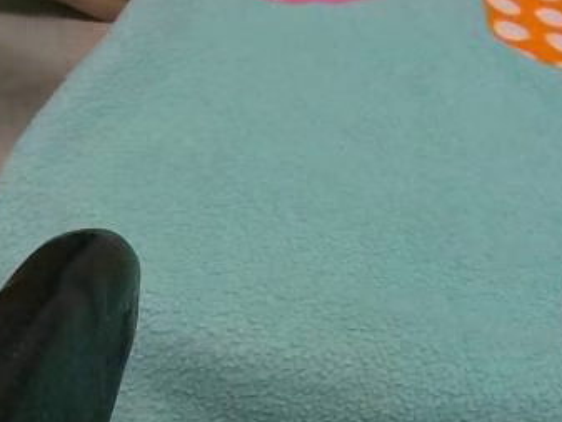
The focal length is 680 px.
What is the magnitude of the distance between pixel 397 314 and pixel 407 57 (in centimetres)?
14.3

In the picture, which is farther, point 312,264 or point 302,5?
point 302,5

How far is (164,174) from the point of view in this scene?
0.770 feet

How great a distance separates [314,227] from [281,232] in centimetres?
1.2

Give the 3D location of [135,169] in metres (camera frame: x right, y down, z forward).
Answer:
(-0.049, -0.014, 0.234)

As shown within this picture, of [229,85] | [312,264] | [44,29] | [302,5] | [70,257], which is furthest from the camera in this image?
[44,29]

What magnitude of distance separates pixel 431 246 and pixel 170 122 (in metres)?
0.10

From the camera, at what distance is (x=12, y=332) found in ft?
0.23

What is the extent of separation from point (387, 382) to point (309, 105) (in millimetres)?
121

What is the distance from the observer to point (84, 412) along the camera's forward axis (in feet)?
0.26

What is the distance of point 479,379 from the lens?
0.20 m

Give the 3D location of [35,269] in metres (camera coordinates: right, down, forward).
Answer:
(-0.029, 0.007, 0.083)

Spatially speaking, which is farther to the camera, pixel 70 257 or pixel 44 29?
pixel 44 29

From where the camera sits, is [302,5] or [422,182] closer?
[422,182]

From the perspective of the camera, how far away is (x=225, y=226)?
22.4 centimetres

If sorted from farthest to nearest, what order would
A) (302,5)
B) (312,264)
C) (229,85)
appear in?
(302,5) → (229,85) → (312,264)

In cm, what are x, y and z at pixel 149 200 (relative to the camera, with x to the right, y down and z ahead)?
(-4.3, -0.3, 22.6)

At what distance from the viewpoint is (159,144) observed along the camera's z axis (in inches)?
9.60

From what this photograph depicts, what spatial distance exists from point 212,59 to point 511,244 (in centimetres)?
13.9

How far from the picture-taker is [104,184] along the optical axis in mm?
228

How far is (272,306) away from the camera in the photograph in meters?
0.21

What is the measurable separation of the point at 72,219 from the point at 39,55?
78.3 centimetres

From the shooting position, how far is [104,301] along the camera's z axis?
8.8 cm
